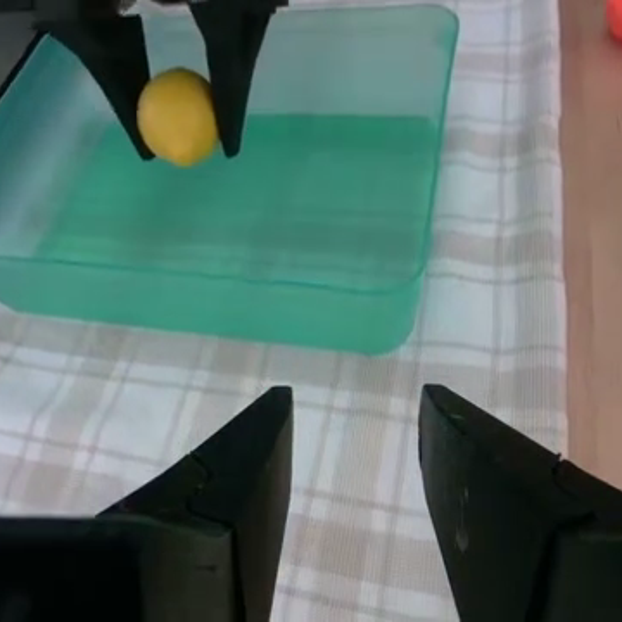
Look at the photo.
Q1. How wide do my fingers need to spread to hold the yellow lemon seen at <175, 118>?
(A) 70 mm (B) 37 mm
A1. (B) 37 mm

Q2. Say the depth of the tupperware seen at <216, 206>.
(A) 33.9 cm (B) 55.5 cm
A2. (A) 33.9 cm

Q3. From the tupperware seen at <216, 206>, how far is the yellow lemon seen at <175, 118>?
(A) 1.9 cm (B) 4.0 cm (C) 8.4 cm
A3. (C) 8.4 cm

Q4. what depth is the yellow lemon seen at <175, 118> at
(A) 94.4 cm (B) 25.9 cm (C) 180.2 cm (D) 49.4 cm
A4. (B) 25.9 cm

